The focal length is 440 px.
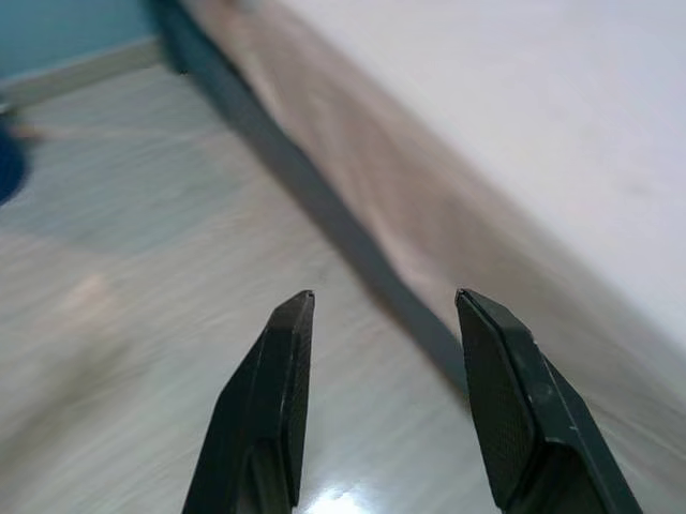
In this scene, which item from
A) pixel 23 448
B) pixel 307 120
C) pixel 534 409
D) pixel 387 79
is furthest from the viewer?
pixel 23 448

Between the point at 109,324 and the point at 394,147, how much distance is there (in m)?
0.650

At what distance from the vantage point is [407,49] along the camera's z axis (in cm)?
47.7

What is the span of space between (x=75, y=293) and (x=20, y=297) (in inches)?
3.96

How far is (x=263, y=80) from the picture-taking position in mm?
655

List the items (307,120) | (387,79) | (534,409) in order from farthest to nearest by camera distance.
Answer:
(307,120) → (387,79) → (534,409)

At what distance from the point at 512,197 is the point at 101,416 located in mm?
769

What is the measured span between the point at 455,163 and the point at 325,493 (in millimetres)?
504

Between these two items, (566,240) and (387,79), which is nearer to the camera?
(566,240)

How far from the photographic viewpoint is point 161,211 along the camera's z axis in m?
0.901

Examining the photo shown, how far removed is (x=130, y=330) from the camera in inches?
31.79

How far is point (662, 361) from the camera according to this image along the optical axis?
1.095 ft

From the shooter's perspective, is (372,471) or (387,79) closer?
(387,79)

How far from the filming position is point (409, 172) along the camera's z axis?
0.459 meters

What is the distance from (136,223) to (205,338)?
0.289 m

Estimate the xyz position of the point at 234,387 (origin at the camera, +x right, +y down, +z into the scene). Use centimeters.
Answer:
(-1.9, 2.3, 7.5)

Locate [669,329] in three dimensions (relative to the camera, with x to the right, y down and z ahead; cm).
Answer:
(24.6, 5.9, 32.9)

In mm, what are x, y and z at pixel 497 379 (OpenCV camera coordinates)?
(29, 24, 81)

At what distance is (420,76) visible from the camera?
0.455 meters

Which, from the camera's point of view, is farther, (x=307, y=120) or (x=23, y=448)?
(x=23, y=448)

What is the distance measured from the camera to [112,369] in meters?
0.789

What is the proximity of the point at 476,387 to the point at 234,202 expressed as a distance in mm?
870

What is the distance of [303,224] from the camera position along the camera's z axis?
887mm
